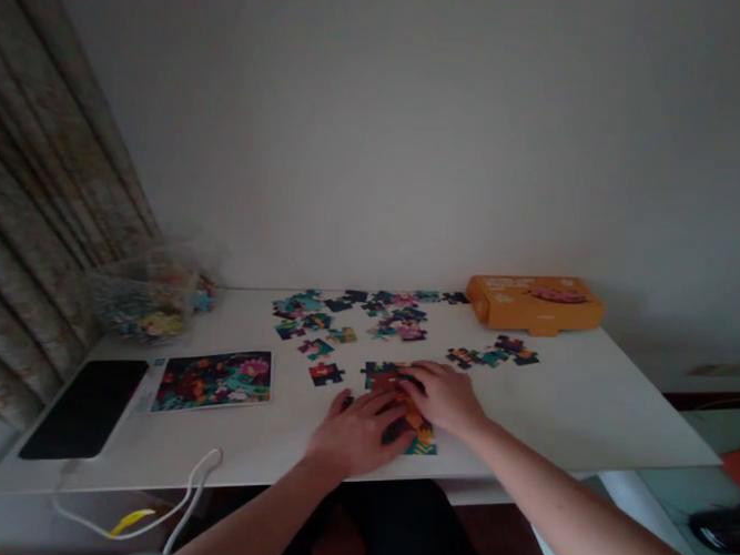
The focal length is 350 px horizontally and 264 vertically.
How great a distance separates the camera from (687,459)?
0.428m

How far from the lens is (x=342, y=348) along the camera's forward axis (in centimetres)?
56.4

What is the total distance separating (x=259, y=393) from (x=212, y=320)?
0.732 ft

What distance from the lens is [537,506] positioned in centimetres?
28.2

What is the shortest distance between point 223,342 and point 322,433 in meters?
0.271

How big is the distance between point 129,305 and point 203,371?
0.544ft

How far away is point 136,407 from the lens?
1.427 ft

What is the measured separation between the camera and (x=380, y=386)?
0.488 metres

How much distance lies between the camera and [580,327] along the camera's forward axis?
0.640m

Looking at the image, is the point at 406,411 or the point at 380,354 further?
the point at 380,354

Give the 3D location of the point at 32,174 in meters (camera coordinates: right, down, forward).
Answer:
(-0.389, -0.153, 0.432)

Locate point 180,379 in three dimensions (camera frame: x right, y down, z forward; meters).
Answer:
(-0.280, 0.201, 0.484)

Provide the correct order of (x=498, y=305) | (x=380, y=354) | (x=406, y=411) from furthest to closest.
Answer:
(x=498, y=305)
(x=380, y=354)
(x=406, y=411)

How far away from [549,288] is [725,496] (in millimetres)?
631

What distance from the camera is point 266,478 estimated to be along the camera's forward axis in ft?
1.136

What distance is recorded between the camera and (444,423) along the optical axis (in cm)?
39.9

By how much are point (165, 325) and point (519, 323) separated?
23.92 inches

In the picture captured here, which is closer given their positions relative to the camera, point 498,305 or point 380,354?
point 380,354

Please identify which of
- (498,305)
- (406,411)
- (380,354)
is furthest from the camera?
(498,305)

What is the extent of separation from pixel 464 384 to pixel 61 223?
615mm

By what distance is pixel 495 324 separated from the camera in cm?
62.9

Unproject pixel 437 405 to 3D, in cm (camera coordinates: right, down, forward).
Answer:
(8.7, 21.7, 41.1)
